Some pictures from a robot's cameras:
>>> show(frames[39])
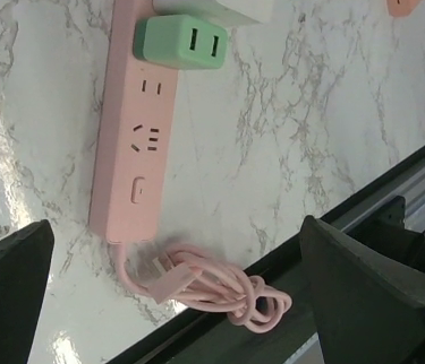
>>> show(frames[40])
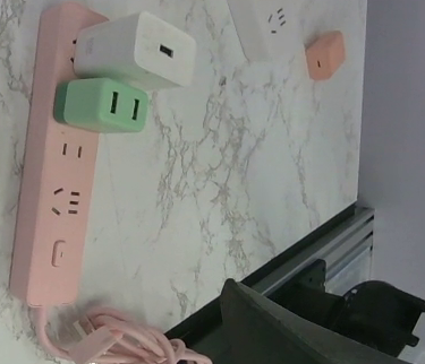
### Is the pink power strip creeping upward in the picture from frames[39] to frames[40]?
no

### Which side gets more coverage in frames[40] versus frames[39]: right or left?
right

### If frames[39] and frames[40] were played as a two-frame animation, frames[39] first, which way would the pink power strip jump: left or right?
left

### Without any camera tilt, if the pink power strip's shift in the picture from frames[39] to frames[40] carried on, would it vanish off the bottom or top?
bottom

